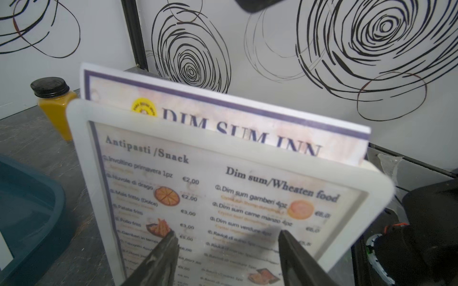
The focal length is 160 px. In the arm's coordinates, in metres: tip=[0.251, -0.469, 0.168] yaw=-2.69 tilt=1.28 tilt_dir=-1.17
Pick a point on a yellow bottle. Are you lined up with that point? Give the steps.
Yellow bottle: pixel (54, 93)
Going straight down, the gripper lands at: (223, 246)
Offset right in the image ≈ -0.276 m
Offset up in the image ≈ 0.210 m
Image right, in the arm's axes = (cos(yaw), sin(yaw)) = (cos(-2.69), sin(-2.69)) = (-0.900, -0.436)
Image up, in the arm's axes = (-sin(yaw), cos(yaw)) = (0.436, -0.900)
Move = offset right * image right + offset up * image up = -0.276 * (-0.900, -0.436) + 0.210 * (0.436, -0.900) = (0.340, -0.069) m
Goal = tip + move = (0.251, -0.469) + (0.340, -0.069) = (0.591, -0.538) m
Distance to move = sqrt(0.340^2 + (-0.069)^2) = 0.347 m
Lined up (within 0.02 m)? 0.347 >= 0.02, so no
